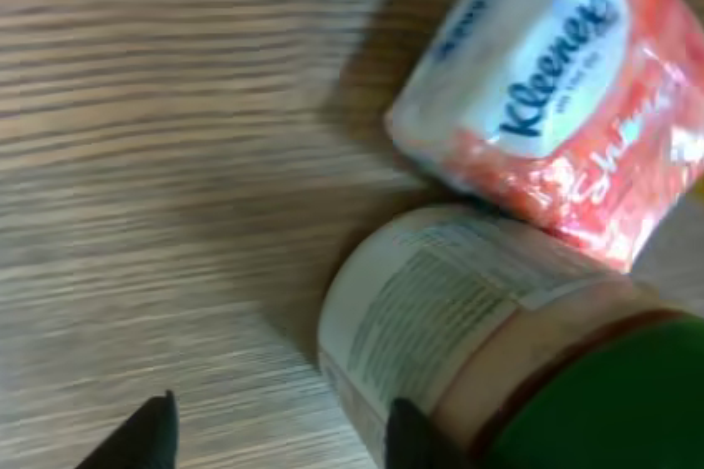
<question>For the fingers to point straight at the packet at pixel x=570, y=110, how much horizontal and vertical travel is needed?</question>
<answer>5.5 centimeters to the right / 4.8 centimeters up</answer>
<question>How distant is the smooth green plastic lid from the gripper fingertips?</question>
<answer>5.7 centimeters</answer>
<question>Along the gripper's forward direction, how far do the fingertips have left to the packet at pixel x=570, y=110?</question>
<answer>3.0 centimeters</answer>
